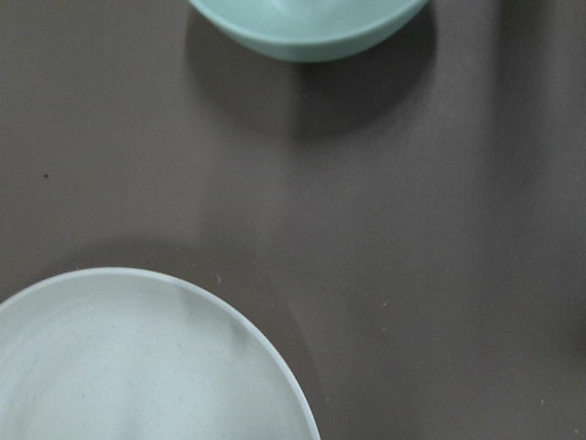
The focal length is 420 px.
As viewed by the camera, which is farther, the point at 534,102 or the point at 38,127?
the point at 38,127

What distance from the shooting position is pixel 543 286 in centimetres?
20.1

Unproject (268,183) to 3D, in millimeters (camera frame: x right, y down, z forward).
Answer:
(-13, -18, 223)

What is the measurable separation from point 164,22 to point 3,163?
12.4cm

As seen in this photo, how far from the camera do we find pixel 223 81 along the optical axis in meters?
0.232

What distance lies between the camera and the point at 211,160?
0.228 metres

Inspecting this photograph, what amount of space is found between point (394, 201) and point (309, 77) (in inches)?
3.16

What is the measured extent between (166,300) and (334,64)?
149 millimetres

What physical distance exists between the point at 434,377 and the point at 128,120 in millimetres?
209

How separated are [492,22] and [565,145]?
0.073 metres

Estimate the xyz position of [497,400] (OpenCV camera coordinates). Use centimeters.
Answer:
(9.5, 8.5, 19.8)

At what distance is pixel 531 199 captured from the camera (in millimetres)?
205

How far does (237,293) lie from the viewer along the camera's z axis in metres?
0.219

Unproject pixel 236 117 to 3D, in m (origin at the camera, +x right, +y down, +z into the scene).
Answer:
(-0.031, -0.055, 0.229)

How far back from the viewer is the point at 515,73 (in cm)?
21.3

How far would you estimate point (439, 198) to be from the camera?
0.211m

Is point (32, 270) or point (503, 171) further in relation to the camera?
point (32, 270)

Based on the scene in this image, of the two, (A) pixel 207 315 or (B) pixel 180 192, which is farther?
(B) pixel 180 192

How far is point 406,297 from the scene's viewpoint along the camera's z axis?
0.208 m

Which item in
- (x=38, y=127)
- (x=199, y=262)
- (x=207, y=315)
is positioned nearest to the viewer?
(x=207, y=315)

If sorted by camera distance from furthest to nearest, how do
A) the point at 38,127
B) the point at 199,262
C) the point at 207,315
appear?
the point at 38,127 → the point at 199,262 → the point at 207,315

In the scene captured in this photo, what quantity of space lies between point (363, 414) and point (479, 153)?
0.460 ft

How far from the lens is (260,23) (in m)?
0.212
